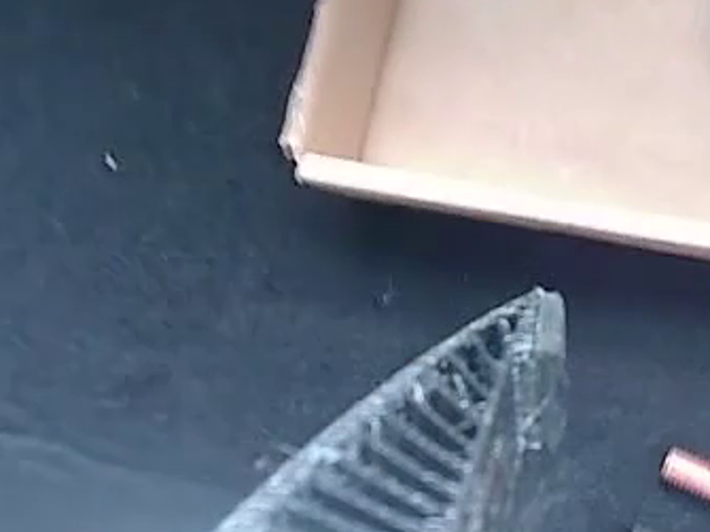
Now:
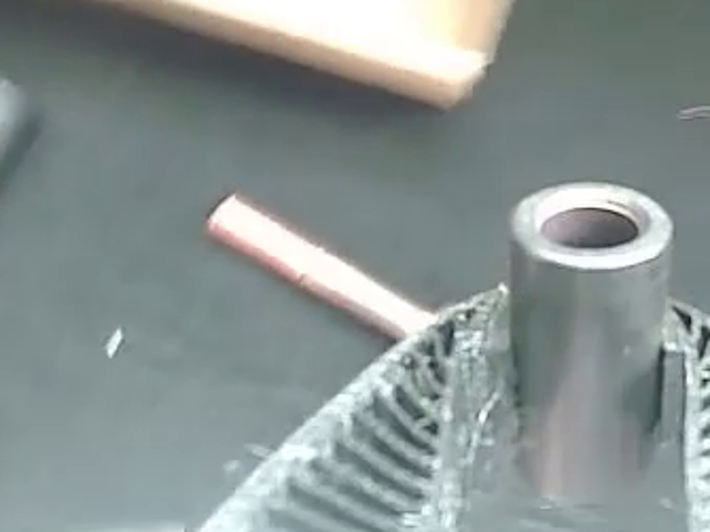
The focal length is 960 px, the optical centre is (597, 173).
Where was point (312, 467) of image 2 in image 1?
on the gripper
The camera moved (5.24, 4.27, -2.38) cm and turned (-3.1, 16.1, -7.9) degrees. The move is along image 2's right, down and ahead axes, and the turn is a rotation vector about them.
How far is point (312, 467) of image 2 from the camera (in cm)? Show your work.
Match in image 1: it moves with the camera, so can't triangulate
Estimated depth ≈ 9.3 cm
